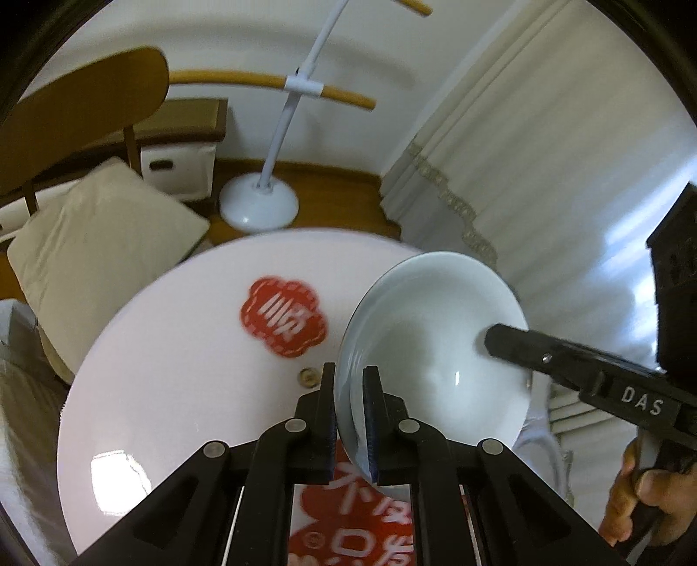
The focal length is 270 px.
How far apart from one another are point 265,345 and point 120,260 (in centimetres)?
45.7

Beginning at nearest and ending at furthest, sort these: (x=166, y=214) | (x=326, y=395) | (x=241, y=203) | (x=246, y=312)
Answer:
(x=326, y=395) → (x=246, y=312) → (x=166, y=214) → (x=241, y=203)

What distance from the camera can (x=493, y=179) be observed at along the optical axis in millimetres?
946

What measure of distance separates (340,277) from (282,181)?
1.239 m

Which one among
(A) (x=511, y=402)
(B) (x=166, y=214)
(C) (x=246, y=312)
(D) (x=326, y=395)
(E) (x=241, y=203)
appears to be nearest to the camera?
(D) (x=326, y=395)

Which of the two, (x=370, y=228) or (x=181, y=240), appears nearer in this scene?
(x=181, y=240)

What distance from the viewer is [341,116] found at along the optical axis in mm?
1089

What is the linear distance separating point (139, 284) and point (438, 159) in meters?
1.366

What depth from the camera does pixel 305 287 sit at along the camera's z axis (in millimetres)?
276

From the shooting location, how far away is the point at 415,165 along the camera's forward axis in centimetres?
132.8

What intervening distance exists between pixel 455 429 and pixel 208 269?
0.252 metres

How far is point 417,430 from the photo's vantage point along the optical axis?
0.243ft

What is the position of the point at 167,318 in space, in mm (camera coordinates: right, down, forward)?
(-160, 13, 204)

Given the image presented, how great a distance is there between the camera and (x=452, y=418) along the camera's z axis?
5.98 inches

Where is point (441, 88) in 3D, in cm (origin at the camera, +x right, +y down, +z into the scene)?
(48.9, -110.4, 98.7)

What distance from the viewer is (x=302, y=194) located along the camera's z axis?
132.3cm

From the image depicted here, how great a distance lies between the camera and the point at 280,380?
8.94 inches

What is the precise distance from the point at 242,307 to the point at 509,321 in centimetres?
22.2

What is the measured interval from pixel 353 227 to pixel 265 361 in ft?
4.072

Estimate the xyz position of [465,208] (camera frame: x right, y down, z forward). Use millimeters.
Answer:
(545, -438, 1093)

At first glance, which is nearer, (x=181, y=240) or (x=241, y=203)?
(x=181, y=240)

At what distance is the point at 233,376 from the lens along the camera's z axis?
0.211 metres
